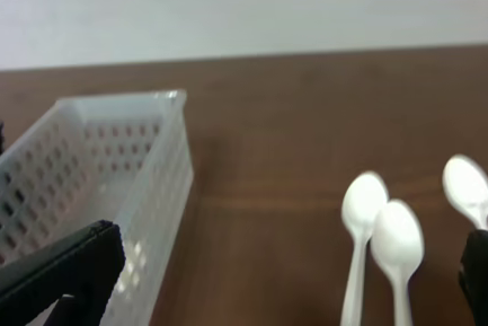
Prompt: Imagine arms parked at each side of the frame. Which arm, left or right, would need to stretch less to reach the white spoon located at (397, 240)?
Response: right

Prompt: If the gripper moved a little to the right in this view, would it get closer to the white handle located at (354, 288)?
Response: yes

